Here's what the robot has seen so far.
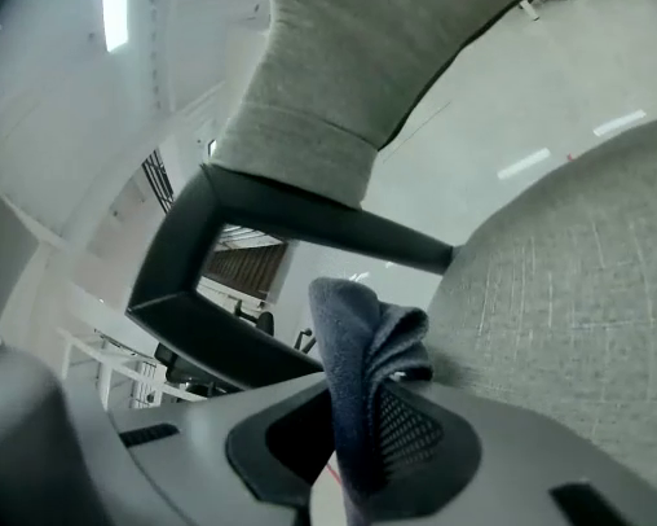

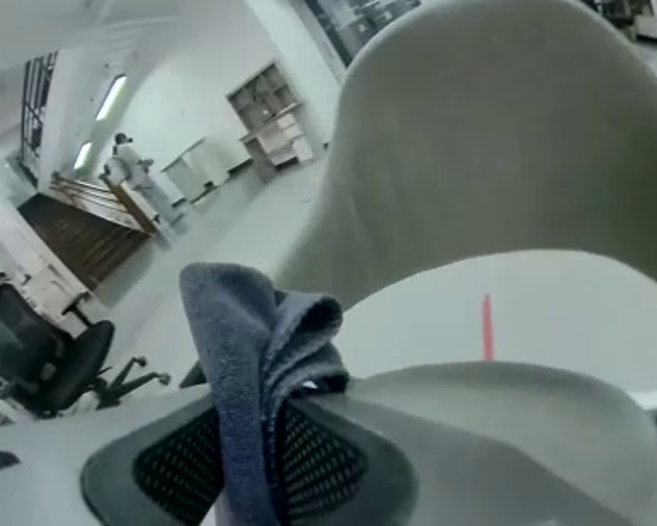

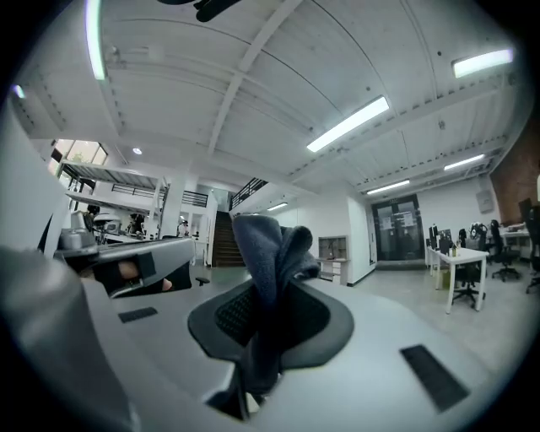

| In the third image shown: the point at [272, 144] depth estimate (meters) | 2.215 |
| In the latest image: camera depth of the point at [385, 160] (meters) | 2.295 |
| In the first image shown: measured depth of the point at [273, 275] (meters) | 4.057 |
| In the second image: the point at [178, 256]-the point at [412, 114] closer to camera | point at [412, 114] |
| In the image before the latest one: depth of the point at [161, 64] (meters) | 2.633 |
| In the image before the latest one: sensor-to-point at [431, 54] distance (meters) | 0.203 |
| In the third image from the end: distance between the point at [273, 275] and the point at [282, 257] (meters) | 0.447 |
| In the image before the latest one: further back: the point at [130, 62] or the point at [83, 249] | point at [83, 249] |
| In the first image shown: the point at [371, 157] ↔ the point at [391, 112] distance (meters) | 0.040 |
